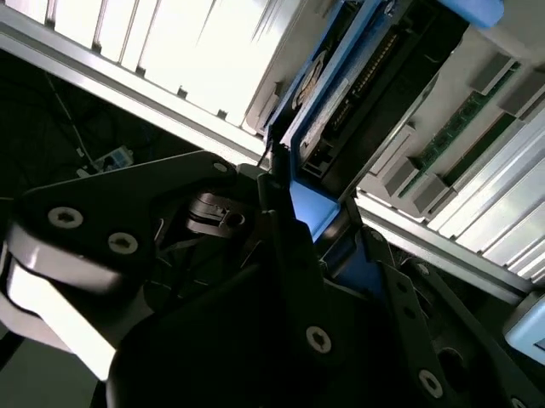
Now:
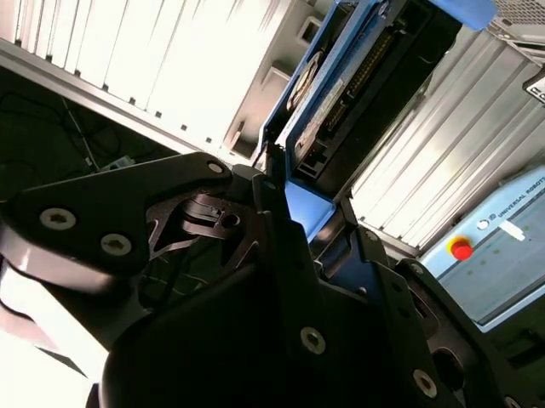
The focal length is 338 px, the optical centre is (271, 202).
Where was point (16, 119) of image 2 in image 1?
out of view
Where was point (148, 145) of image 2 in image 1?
[149, 134]
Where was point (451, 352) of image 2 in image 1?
on the gripper
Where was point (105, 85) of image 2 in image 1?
[51, 20]
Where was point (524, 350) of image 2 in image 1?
out of view
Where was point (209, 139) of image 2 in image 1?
[222, 114]
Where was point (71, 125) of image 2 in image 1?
[60, 110]
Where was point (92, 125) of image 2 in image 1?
[83, 110]
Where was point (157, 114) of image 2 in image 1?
[141, 71]
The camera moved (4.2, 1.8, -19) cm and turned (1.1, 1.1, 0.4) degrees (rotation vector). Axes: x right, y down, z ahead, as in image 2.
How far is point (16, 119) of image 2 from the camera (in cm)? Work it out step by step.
Same point in image 1: out of view, so can't triangulate
Depth by eye ≈ 133.4 cm
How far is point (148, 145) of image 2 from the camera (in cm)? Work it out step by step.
Same point in image 1: (149, 134)
Lens distortion: small
Without the rotation = (149, 134) rotated by (-1.1, -1.1, -0.4) degrees = (142, 141)
Shift in x = 142 - 148 = -6 px, too small to triangulate
Depth by eye ≈ 136.9 cm
